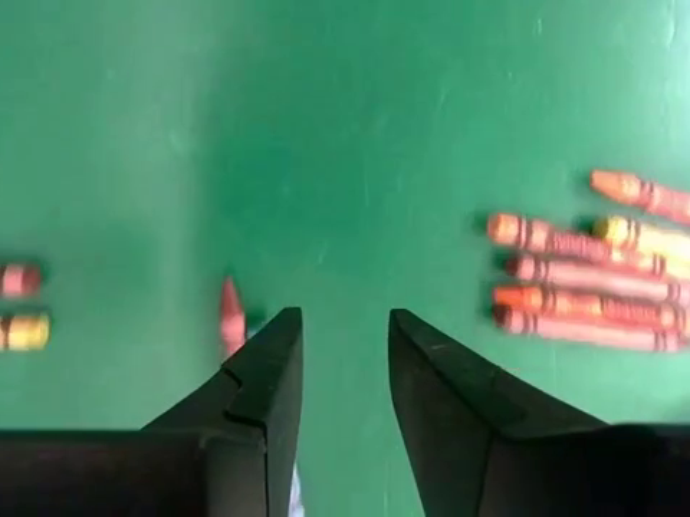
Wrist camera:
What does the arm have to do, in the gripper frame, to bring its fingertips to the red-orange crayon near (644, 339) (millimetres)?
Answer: right by 122mm, down by 40mm, forward by 64mm
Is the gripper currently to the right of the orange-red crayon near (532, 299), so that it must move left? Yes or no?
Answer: no
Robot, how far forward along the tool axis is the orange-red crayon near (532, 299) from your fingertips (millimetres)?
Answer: 58mm
